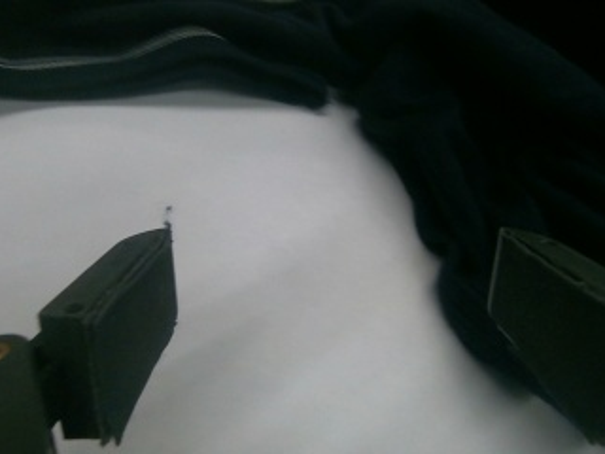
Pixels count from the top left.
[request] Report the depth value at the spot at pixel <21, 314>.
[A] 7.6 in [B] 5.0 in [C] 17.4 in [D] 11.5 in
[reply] [B] 5.0 in
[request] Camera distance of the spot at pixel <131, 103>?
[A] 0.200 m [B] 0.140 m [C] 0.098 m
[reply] [A] 0.200 m
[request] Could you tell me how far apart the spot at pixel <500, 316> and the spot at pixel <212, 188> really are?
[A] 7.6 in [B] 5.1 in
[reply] [B] 5.1 in
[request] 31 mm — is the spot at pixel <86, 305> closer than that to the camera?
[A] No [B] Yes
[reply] [A] No
